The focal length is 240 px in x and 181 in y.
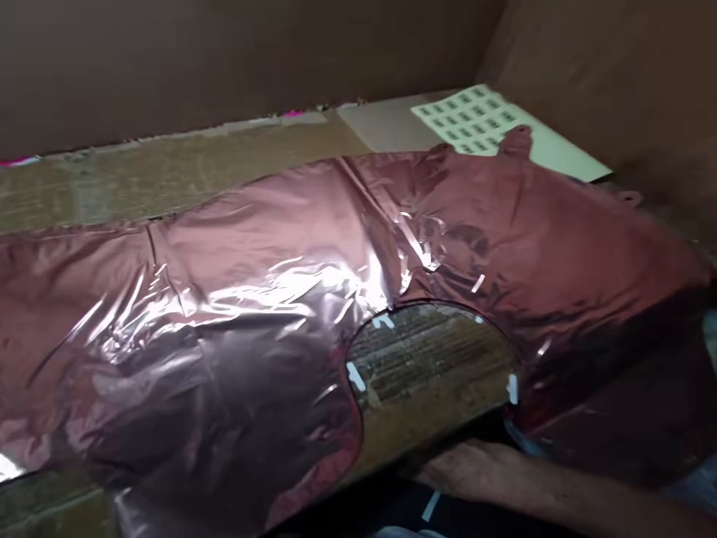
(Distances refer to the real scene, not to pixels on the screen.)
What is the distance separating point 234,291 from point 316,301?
86mm

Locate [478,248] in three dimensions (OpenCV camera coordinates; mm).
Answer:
(144, -32, 269)

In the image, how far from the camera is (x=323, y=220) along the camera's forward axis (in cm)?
28.7

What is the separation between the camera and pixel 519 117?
35.8 centimetres

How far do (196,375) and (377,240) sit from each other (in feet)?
0.79

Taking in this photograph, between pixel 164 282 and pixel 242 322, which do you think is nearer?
pixel 242 322

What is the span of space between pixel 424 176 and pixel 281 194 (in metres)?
0.20

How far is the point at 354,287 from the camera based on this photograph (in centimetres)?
25.0

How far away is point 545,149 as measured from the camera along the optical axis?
334 millimetres

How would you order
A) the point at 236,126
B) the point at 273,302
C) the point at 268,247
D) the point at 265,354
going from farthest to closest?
the point at 236,126, the point at 268,247, the point at 273,302, the point at 265,354

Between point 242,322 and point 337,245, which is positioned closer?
point 242,322

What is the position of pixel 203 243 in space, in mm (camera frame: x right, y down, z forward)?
(-170, -38, 281)

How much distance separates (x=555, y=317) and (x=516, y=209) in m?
0.18

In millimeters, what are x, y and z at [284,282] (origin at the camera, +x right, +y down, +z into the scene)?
(-77, 20, 257)

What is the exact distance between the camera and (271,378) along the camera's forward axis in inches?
8.54

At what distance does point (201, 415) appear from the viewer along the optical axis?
0.20m

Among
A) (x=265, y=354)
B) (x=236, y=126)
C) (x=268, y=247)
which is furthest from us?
(x=236, y=126)

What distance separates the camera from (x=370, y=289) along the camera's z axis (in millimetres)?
249

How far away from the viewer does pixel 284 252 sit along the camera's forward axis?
271mm

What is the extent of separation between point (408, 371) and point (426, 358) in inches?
0.94

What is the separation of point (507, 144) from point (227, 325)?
0.50 m

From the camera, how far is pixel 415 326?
0.771 feet

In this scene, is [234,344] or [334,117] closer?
[234,344]
